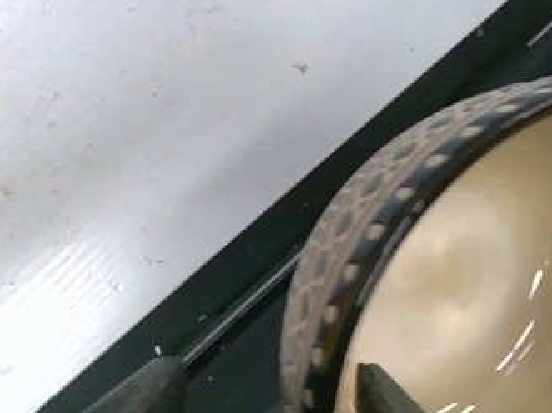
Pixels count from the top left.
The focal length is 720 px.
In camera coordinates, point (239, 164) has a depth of 30.4 centimeters.
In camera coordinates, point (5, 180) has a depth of 26.6 centimeters.
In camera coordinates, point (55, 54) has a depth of 26.7 centimeters.
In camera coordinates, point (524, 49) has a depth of 36.0 centimeters.
